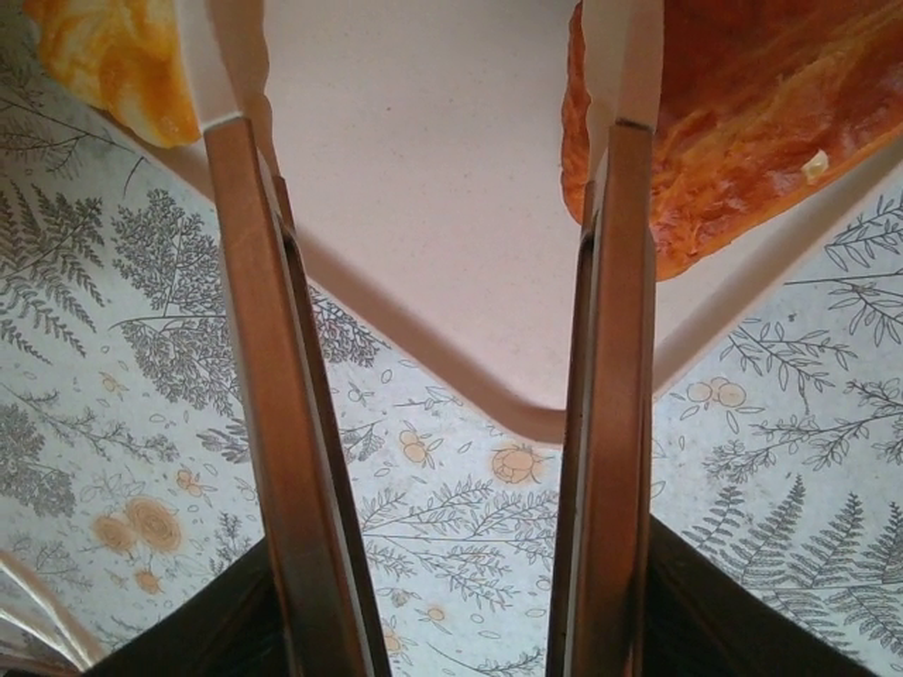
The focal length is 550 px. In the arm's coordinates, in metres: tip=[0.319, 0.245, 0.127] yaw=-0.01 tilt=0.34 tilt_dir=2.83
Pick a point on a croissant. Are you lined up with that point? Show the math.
Croissant: pixel (782, 90)
Spot straight below the gripper: (563, 322)
Error right in the image ≈ 0.051 m
Error up in the image ≈ 0.072 m
Image right, in the arm's axes = (cos(yaw), sin(yaw)) = (cos(-0.01), sin(-0.01)) = (1.000, -0.010)
Image up, in the arm's axes = (-sin(yaw), cos(yaw)) = (0.010, 1.000)
Move = error right * image right + error up * image up = 0.051 * (1.000, -0.010) + 0.072 * (0.010, 1.000) = (0.052, 0.071) m
New position = tip + move = (0.319, 0.245) + (0.052, 0.071) = (0.371, 0.316) m
Length of the move = sqrt(0.052^2 + 0.071^2) = 0.088 m
Lined up (within 0.02 m)? 0.088 >= 0.02, so no
